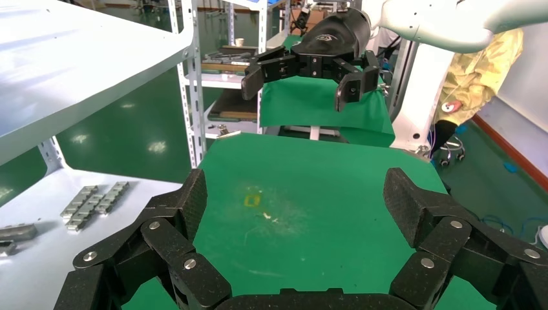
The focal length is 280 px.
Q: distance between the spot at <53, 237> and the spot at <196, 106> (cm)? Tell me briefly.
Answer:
A straight line from the spot at <53, 237> to the spot at <196, 106> would be 40.7cm long.
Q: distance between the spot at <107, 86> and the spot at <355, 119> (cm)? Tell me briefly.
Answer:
A straight line from the spot at <107, 86> to the spot at <355, 119> would be 109.7cm long.
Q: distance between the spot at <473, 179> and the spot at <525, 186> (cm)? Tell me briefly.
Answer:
A straight line from the spot at <473, 179> to the spot at <525, 186> would be 36.0cm long.
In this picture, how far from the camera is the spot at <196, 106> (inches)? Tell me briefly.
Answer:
The spot at <196, 106> appears at a camera distance of 25.2in.
